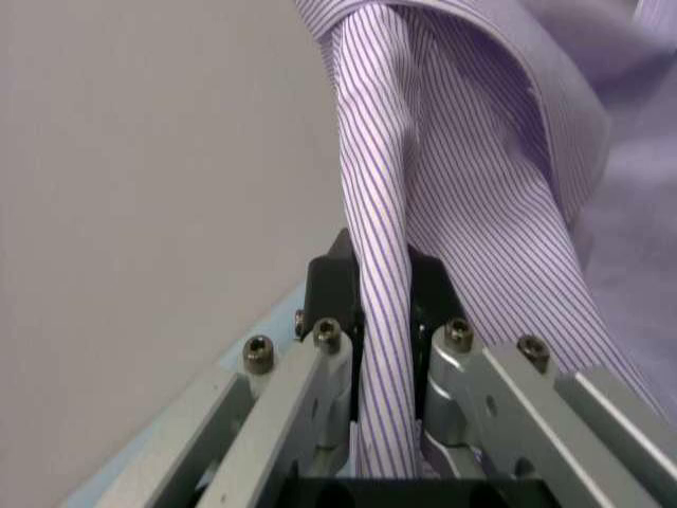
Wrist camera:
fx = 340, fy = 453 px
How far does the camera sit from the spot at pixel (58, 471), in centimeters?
44.9 centimetres
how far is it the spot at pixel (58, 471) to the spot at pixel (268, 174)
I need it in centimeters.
42.4 centimetres
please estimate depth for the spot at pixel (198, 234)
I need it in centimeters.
52.8 centimetres
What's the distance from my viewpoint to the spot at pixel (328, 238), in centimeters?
60.8 centimetres
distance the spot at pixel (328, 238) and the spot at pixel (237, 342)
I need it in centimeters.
20.1 centimetres
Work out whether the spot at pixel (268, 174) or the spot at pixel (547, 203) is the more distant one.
The spot at pixel (268, 174)
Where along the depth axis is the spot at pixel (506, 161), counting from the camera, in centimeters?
17.3 centimetres
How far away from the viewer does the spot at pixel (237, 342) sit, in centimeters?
54.3 centimetres
